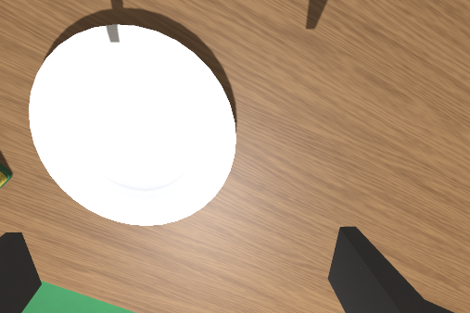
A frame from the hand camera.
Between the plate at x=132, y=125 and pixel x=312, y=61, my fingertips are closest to the plate at x=132, y=125.
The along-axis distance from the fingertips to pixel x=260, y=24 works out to 5.2 inches.
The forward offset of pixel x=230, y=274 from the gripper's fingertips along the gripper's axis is 5.3 inches.
